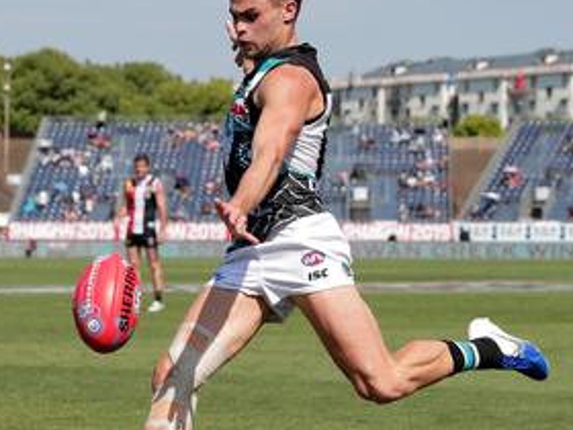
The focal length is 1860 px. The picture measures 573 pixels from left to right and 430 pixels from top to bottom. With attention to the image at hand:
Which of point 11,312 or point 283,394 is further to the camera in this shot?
point 11,312

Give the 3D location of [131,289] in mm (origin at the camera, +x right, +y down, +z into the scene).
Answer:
(-644, 311, 7752)

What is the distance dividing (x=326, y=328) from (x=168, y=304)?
23822 mm

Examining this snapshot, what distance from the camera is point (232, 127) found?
314 inches

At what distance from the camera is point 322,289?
7849mm

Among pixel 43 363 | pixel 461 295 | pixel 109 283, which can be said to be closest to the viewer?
pixel 109 283

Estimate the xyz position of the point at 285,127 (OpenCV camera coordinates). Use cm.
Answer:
(0, -35, 752)

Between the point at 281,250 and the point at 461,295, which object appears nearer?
the point at 281,250

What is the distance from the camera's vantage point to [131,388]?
15.5 m

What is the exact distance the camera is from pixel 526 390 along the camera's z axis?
15376 mm

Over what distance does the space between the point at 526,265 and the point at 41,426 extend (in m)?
52.4

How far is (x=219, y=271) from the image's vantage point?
8005mm

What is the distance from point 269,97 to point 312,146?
435 millimetres

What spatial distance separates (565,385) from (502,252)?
211 feet

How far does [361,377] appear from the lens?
8.11m

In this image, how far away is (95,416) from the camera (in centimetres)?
1316

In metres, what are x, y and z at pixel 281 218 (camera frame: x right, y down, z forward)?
(-0.02, 0.01, 7.85)

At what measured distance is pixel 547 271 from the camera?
2140 inches

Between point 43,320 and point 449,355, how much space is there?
1768 centimetres

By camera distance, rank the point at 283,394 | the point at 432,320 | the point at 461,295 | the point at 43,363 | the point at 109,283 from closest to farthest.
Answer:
the point at 109,283 → the point at 283,394 → the point at 43,363 → the point at 432,320 → the point at 461,295

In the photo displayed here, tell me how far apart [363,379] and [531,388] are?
7710 millimetres

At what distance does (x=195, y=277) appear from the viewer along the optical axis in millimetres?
49278
